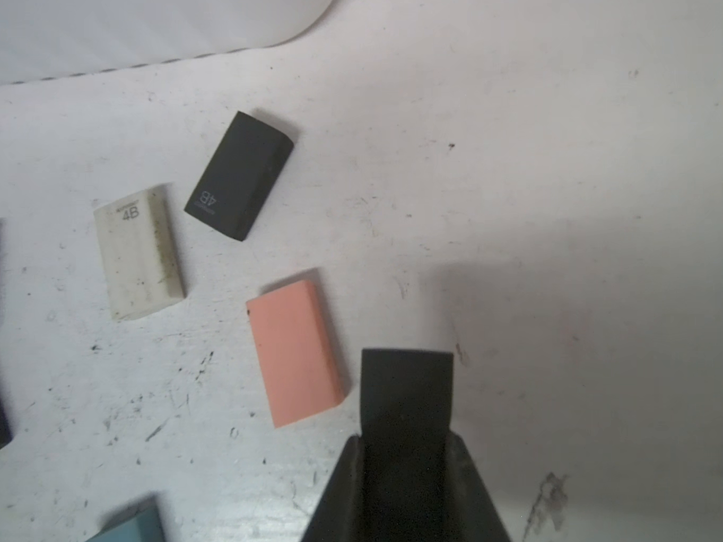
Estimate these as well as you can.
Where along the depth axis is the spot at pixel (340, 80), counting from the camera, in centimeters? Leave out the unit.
15.3
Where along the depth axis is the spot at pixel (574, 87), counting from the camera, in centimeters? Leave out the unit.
13.2
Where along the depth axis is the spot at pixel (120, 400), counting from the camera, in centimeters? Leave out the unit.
15.9
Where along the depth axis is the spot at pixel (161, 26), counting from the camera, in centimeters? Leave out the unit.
14.1
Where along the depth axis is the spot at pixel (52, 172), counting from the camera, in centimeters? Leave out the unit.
17.9
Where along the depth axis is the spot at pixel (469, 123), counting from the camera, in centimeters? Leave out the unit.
13.9
